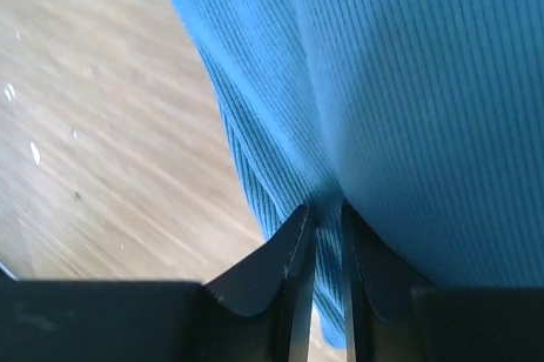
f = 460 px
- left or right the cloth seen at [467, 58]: right
